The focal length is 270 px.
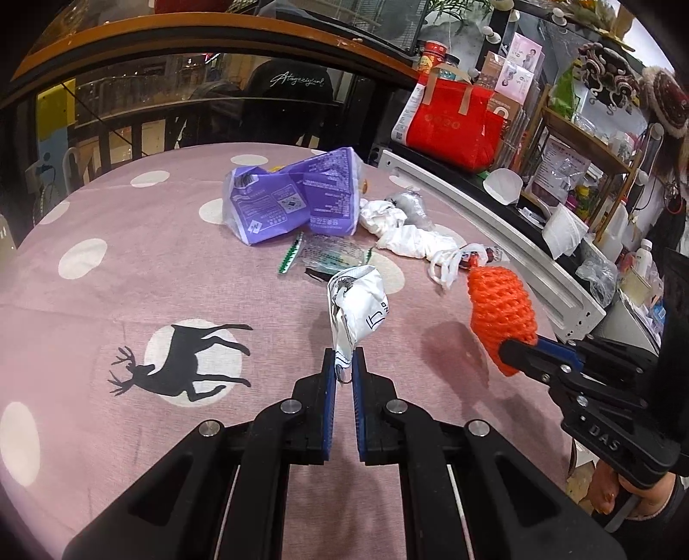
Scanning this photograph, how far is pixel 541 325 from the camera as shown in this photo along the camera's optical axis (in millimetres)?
291

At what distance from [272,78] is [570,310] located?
1.412 meters

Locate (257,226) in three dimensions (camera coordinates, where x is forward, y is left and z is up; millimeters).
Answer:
(251, 89, 63)

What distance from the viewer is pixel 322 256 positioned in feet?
0.761

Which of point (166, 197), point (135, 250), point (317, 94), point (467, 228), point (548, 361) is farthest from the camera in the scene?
point (317, 94)

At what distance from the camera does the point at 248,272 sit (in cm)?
22.4

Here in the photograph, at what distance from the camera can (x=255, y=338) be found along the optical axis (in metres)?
0.179

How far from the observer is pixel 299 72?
912 millimetres

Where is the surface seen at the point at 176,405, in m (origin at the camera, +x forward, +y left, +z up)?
(0.126, 0.103, -0.071)

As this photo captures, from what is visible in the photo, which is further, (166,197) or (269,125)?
(269,125)

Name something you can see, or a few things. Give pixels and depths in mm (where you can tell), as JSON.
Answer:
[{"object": "crumpled white wrapper", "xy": [358, 307], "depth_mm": 143}, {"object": "pink tablecloth", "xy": [129, 267], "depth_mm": 185}, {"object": "clear green-edged wrapper", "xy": [332, 254]}, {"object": "white rail", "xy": [498, 238]}, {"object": "red bag", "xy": [457, 125], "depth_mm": 575}, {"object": "purple bag", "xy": [297, 200], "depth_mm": 235}]

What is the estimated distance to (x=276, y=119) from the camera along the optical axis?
3.424 ft

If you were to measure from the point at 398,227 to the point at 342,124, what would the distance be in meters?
1.163

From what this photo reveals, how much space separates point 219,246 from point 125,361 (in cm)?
14.4

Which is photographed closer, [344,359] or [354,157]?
[344,359]

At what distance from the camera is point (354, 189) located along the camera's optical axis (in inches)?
10.15

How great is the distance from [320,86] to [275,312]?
1.298m

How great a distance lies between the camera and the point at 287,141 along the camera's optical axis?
1176mm
